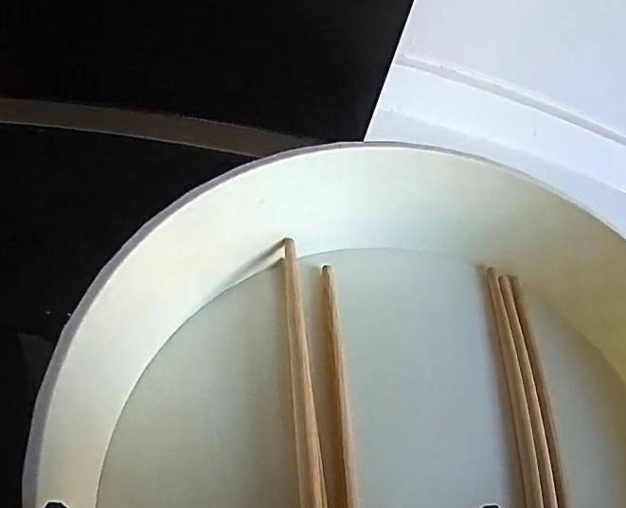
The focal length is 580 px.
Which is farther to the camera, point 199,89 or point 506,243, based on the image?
point 199,89

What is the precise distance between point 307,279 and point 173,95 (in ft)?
0.488

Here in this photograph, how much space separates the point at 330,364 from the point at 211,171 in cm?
14.3

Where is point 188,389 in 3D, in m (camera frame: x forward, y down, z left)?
(0.208, 0.050, 0.046)

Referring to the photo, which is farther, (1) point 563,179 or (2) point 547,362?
(1) point 563,179

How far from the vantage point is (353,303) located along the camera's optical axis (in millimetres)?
252

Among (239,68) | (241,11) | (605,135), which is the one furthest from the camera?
(605,135)

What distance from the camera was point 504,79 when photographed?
0.388m

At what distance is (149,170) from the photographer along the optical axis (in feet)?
1.018

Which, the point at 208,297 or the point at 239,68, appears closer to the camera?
the point at 208,297

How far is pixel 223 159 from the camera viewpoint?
32.7 centimetres

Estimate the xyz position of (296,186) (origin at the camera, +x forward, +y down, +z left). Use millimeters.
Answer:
(229, -27, 6)

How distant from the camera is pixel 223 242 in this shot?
0.220 metres

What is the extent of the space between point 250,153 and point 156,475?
7.98 inches

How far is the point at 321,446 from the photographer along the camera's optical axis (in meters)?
0.204

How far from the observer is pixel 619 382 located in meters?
0.263

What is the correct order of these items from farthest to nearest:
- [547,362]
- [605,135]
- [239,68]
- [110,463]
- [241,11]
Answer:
[605,135]
[239,68]
[241,11]
[547,362]
[110,463]

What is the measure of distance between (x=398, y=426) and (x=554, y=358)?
0.314 ft

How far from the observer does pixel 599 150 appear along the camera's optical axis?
0.407 m

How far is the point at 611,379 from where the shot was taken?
0.860ft

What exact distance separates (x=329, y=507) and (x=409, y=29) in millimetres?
306

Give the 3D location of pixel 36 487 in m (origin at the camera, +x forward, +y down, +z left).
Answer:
(0.120, 0.055, 0.067)
